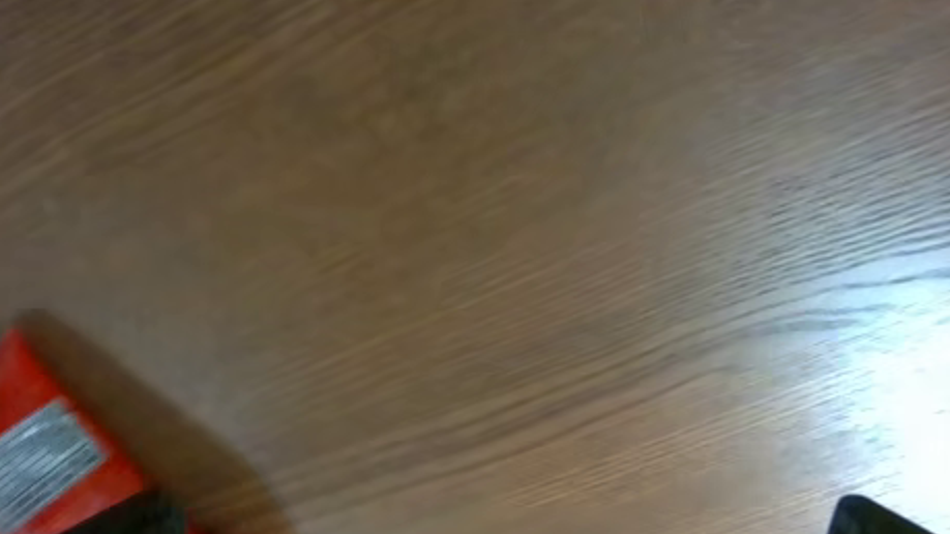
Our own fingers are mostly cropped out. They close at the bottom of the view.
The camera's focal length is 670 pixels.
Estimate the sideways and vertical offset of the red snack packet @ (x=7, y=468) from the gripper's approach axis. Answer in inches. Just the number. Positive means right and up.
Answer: (-7.4, -3.9)
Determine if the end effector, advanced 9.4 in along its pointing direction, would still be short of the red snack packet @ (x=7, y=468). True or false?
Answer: False.
